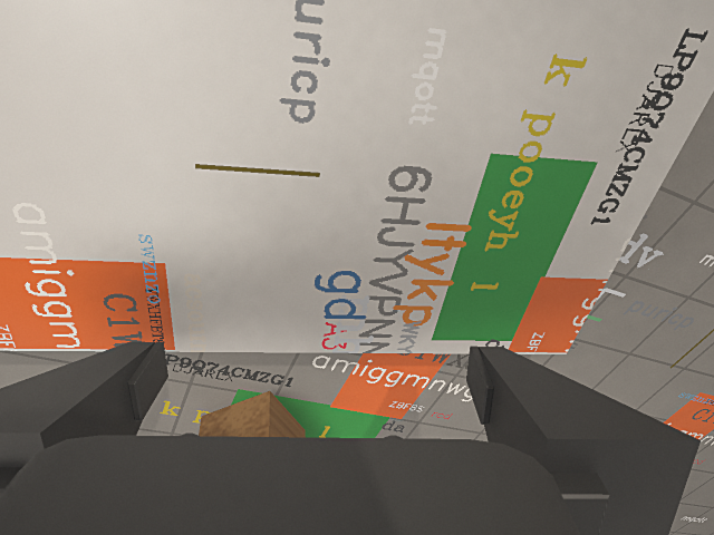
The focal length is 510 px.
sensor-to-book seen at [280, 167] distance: 5.1 inches.
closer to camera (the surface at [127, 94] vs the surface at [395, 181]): The surface at [127, 94].
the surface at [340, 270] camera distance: 6.1 inches.
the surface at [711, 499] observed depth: 13.1 inches.
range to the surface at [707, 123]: 6.2 inches.
